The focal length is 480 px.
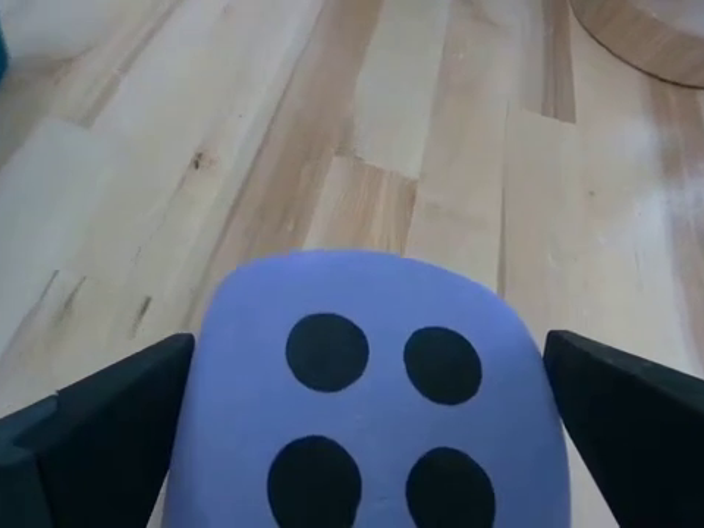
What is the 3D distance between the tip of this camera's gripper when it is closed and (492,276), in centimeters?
12.3

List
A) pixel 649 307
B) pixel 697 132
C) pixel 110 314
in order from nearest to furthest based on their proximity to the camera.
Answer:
pixel 110 314 → pixel 649 307 → pixel 697 132

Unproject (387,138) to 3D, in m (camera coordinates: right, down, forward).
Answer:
(0.018, -0.065, 0.248)

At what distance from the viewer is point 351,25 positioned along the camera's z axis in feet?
0.955

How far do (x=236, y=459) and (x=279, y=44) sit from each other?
24.5 cm

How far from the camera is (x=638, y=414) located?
0.082 meters

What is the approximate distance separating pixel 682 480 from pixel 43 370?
0.178 m

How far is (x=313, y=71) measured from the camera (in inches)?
10.34

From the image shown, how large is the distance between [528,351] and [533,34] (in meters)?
0.292

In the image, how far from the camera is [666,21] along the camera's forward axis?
30.6 centimetres

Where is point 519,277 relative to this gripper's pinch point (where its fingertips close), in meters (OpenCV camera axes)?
(0.071, -0.014, 0.110)

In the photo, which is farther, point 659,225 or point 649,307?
point 659,225

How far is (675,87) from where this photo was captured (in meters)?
0.327

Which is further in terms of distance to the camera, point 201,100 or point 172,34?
point 172,34

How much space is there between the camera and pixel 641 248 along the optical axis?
0.245 metres

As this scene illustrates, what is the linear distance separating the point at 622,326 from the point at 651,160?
0.121m

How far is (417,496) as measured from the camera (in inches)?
3.37

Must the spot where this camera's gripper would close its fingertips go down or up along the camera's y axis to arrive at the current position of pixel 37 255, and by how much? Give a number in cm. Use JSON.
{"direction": "up", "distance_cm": 2.3}

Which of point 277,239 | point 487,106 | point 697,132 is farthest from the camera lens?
point 697,132

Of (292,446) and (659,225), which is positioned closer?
(292,446)

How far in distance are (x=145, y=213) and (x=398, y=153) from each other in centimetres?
12.5

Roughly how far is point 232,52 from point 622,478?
25.8 cm

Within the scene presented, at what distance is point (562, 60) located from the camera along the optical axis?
0.316m

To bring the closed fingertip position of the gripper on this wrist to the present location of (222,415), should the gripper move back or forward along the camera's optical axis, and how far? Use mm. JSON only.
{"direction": "back", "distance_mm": 23}

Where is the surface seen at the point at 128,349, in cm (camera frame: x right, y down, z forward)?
(-8.1, 3.1, 16.8)

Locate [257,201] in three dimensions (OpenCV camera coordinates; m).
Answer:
(-0.043, -0.028, 0.212)

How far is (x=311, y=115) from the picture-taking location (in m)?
0.245
